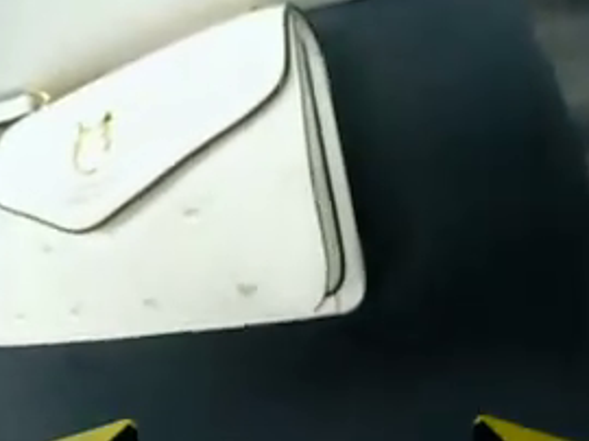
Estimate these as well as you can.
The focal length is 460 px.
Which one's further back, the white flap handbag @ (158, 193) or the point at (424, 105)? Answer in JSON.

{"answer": "point at (424, 105)"}

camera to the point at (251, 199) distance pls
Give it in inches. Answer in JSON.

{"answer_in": 6}

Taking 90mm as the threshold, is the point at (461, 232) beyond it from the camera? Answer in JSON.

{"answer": true}

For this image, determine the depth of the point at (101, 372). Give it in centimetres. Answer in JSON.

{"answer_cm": 26}

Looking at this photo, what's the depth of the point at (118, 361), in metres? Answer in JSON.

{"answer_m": 0.25}

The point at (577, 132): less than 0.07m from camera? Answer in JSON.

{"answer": false}

